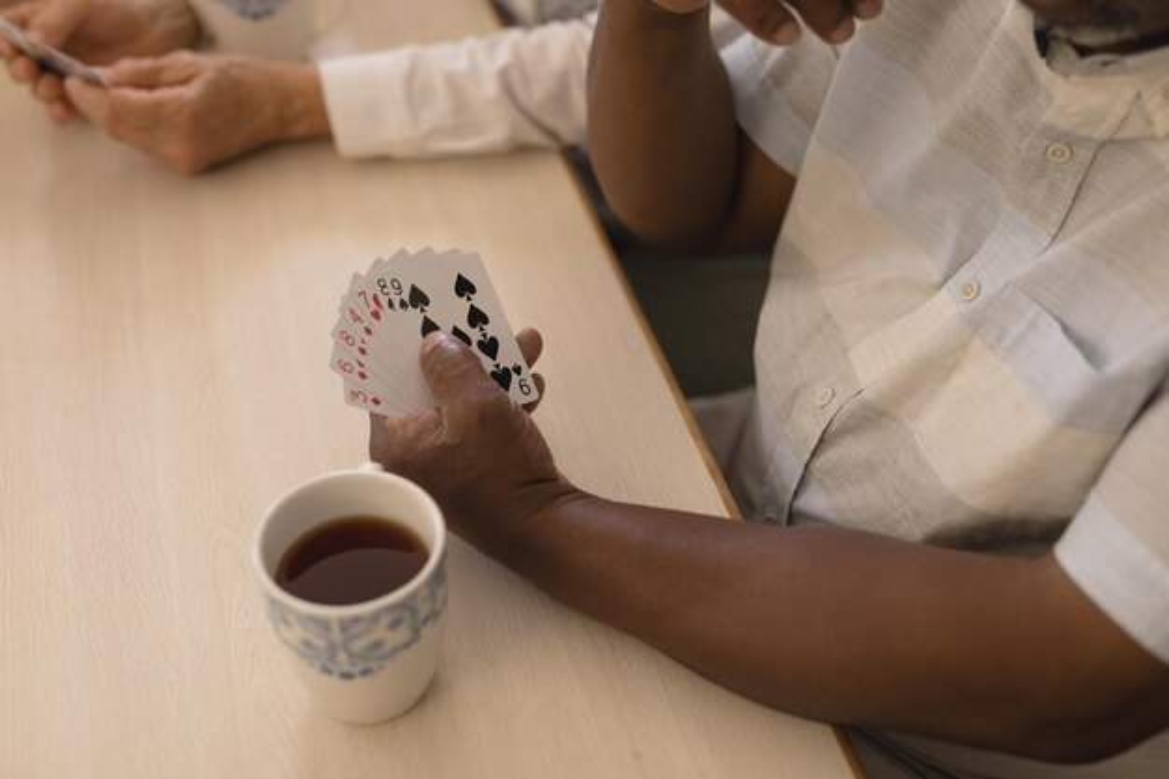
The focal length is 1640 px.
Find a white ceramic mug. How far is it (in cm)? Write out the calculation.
Location: (372, 630)
Edges: (342, 471), (376, 722)
Span in the image = sqrt((376 - 342)**2 + (722 - 471)**2) = 253 px
True span ~ 11.0 cm
Depth = focal length * true span / span in the image = 1640 * 11.0 / 253 = 71.3 cm
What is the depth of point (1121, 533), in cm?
71.4
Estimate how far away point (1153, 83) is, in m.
0.762
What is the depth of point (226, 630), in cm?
77.5
